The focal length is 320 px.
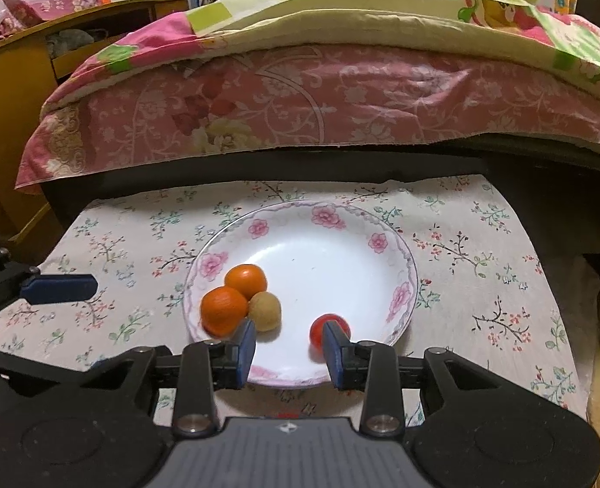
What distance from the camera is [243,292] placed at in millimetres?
241

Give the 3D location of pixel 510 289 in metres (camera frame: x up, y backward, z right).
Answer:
(-0.039, -0.242, 0.188)

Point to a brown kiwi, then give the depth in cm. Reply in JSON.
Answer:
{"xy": [264, 311], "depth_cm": 22.6}

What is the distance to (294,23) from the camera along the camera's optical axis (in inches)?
11.12

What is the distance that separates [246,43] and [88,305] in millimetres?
324

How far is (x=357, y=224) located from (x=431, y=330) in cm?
11.4

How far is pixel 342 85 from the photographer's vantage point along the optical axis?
0.31 metres

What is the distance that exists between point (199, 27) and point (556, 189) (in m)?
0.50

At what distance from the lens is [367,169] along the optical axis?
1.174ft

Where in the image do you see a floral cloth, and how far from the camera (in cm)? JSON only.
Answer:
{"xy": [501, 256], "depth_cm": 26.6}

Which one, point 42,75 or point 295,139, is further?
point 42,75

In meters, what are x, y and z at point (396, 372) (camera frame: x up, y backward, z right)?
(-0.034, -0.080, 0.027)

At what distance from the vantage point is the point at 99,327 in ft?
0.84

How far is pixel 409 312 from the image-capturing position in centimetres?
20.5

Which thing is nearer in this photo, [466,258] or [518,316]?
[518,316]

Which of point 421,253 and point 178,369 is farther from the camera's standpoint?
point 421,253

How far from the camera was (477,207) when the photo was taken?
0.32 m

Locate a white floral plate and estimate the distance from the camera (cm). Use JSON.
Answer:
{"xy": [393, 256], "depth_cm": 25.4}

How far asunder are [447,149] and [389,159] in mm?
71

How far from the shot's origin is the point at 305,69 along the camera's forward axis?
1.013 feet

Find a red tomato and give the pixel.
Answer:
[317, 334]
